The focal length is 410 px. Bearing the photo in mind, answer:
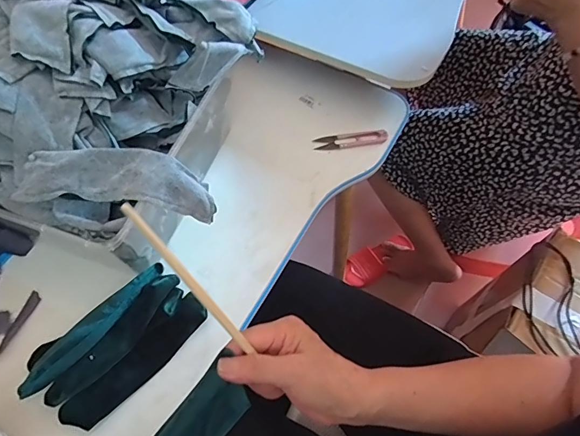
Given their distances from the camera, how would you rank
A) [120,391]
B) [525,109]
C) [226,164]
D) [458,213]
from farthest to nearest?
[458,213] → [525,109] → [226,164] → [120,391]

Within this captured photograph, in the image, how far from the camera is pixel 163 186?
372 millimetres

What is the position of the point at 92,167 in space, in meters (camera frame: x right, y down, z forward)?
(-0.185, -0.048, 0.375)

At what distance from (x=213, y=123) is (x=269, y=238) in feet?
0.516

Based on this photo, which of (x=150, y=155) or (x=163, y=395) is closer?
(x=150, y=155)

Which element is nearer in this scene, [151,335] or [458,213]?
[151,335]

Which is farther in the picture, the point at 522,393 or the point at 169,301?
the point at 169,301

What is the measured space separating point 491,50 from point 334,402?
2.878 ft

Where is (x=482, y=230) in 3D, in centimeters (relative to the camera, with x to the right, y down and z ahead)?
(44.3, 2.8, 95.6)

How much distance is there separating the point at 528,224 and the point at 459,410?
68.9 centimetres

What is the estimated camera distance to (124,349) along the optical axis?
425 mm

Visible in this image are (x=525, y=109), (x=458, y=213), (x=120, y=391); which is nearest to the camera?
(x=120, y=391)

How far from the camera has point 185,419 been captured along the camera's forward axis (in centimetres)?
29.2

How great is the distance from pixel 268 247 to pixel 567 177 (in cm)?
59.0

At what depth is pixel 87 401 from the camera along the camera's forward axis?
40.4 centimetres

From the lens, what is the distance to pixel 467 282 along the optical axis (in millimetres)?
1112

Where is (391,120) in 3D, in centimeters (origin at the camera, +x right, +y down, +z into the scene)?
(14.7, -14.2, 59.8)

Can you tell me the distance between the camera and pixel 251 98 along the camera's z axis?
0.614 meters

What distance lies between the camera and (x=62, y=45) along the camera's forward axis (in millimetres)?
368

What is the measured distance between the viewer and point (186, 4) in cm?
44.4

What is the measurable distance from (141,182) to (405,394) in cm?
29.0

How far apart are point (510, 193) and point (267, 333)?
26.99 inches

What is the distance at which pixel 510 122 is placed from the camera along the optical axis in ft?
2.468
